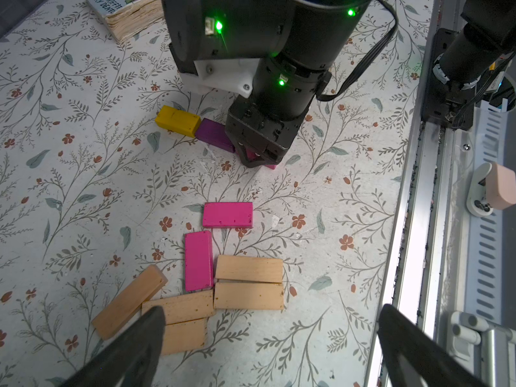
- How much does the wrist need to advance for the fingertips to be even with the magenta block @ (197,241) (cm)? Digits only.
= 14.1
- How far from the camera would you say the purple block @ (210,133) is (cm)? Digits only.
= 30.4
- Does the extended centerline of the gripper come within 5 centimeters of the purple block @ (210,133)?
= no
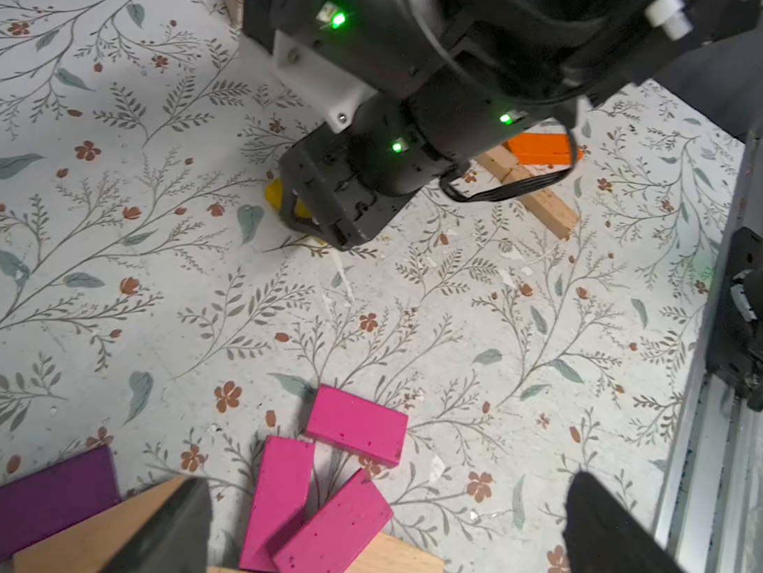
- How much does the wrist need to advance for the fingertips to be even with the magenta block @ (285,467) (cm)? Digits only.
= 11.6
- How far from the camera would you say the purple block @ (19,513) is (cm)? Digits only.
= 22.1
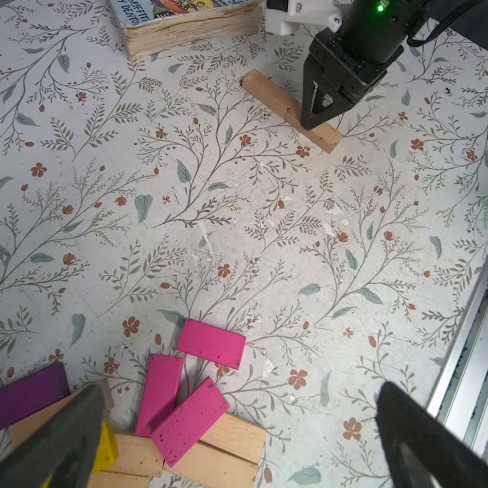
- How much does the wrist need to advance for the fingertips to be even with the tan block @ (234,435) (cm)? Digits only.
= 7.7
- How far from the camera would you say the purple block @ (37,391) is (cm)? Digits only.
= 23.3
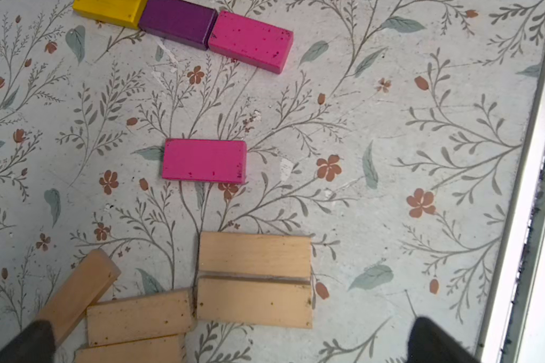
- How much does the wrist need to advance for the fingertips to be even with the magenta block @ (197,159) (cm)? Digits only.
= 16.1
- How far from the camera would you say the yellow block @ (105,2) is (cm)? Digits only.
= 29.9
